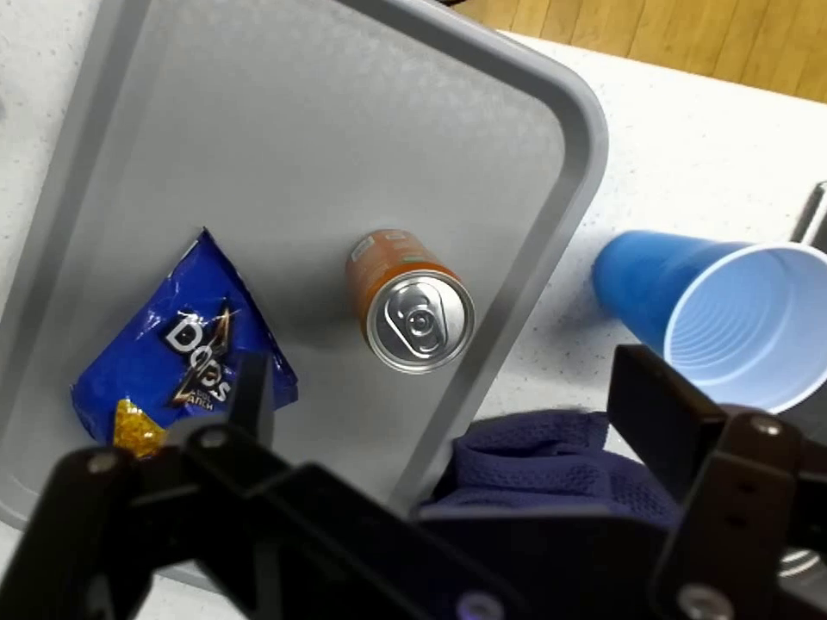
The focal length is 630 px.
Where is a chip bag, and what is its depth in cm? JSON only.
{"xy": [155, 381], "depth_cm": 37.2}
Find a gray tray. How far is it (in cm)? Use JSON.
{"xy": [293, 123], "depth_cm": 37.8}
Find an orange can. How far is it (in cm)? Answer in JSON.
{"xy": [411, 300], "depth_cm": 30.4}
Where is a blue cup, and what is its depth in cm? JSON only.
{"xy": [736, 306], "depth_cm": 36.3}
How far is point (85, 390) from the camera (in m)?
0.378
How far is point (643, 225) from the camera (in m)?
0.408
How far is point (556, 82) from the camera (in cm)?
36.6
